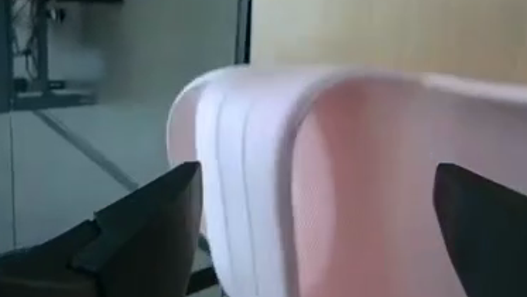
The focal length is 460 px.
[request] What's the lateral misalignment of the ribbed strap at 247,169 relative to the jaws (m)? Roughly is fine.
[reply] Left: 0.02 m
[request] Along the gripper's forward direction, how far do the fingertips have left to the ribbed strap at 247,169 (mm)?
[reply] 14 mm
